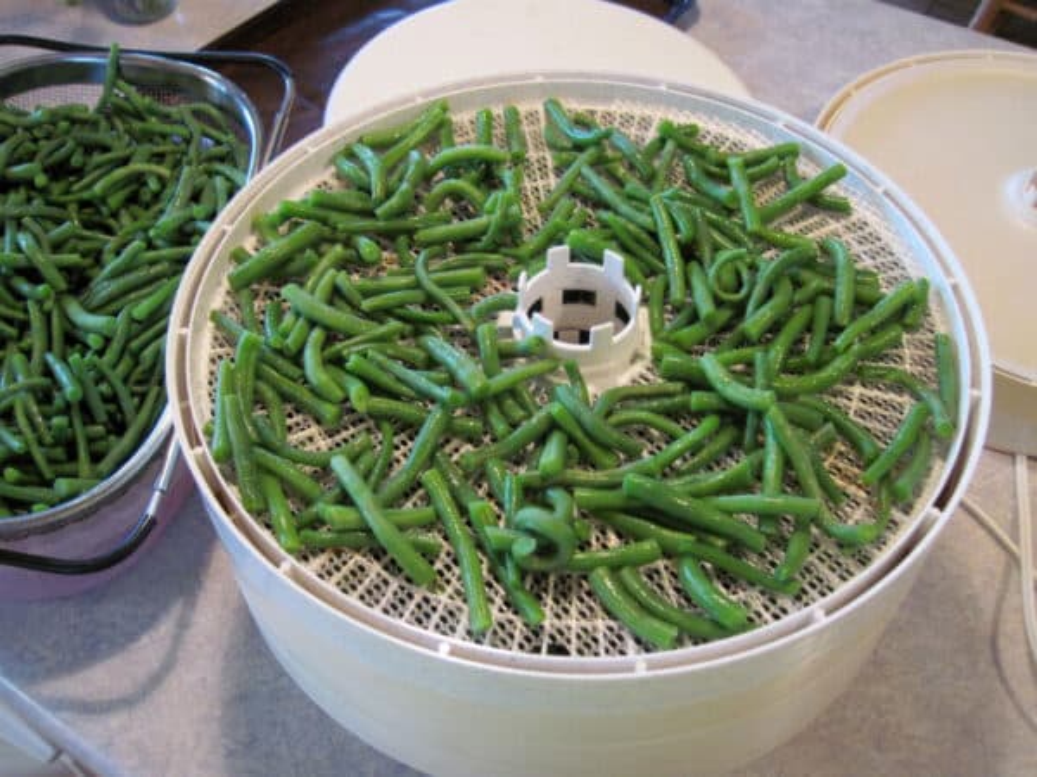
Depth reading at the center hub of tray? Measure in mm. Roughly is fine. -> 624 millimetres
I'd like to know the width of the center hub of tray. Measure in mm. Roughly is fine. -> 60 millimetres
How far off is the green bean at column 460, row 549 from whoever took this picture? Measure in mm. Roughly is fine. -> 532 millimetres
